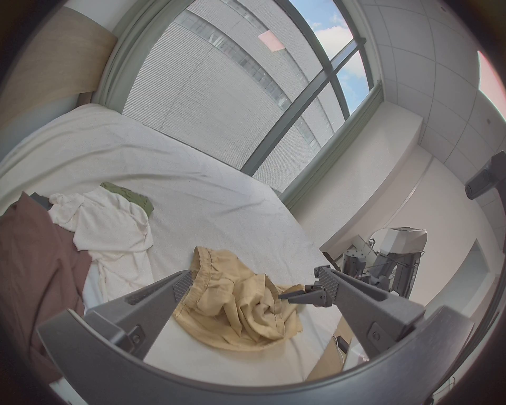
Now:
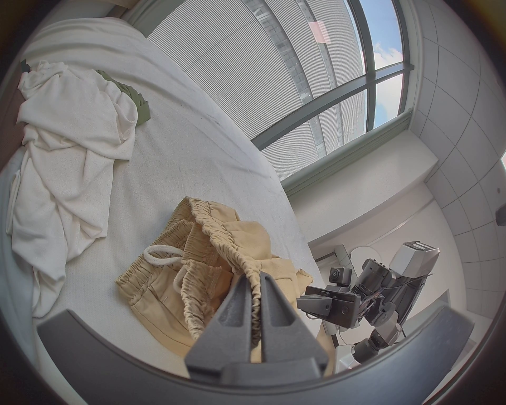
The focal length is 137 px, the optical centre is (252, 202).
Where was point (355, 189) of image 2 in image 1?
[352, 179]
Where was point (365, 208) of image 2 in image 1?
[368, 194]
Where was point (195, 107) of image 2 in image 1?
[182, 172]
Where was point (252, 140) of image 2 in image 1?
[242, 168]
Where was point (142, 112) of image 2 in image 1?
[148, 208]
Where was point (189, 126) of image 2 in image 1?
[181, 195]
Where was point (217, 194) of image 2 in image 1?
[213, 242]
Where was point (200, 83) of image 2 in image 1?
[181, 137]
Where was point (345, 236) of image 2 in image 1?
[359, 226]
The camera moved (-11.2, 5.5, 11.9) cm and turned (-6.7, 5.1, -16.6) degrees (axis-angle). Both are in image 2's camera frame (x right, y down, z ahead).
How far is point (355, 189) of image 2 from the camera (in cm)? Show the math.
In image 1: (352, 179)
Lens distortion: too large to triangulate
Depth by eye ~ 167.7 cm
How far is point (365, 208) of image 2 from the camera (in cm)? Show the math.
In image 1: (368, 194)
Lens distortion: too large to triangulate
Depth by eye ~ 157.2 cm
